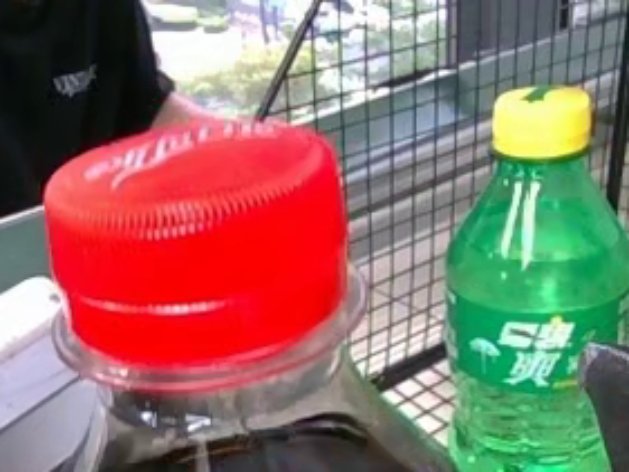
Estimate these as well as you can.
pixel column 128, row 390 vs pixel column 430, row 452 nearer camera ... pixel column 128, row 390
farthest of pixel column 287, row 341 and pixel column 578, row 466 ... pixel column 578, row 466
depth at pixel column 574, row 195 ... 28 centimetres
